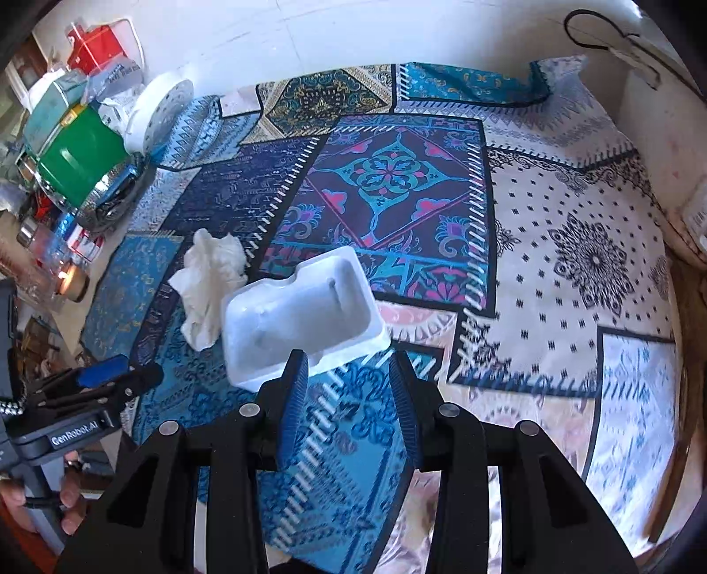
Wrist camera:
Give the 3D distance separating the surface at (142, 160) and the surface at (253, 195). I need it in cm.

The straight-line distance between the surface at (142, 160) and the surface at (253, 195) is 31.2 cm.

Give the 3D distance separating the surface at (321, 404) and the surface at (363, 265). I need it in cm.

The straight-line distance between the surface at (321, 404) and the surface at (363, 265) is 10.8 cm.

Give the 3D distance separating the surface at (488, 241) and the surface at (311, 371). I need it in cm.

The straight-line distance between the surface at (488, 241) and the surface at (311, 371) is 16.6 cm.

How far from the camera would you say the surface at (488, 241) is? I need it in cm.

Relative to the camera, the surface at (488, 241) sits at a depth of 19.6 cm.

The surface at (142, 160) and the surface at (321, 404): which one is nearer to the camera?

Looking at the surface at (142, 160) and the surface at (321, 404), what sits nearer the lens is the surface at (321, 404).

